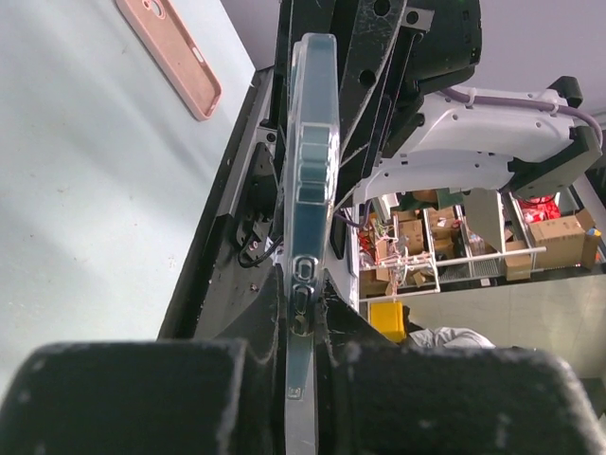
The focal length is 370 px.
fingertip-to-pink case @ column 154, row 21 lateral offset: 6 in to the left.
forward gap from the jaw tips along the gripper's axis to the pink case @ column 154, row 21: 13 in.
